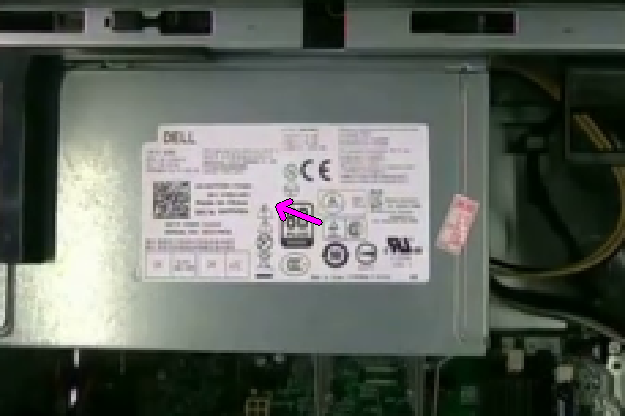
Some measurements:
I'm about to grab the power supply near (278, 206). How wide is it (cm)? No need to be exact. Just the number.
8
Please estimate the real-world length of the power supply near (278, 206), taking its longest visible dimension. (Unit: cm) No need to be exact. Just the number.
11
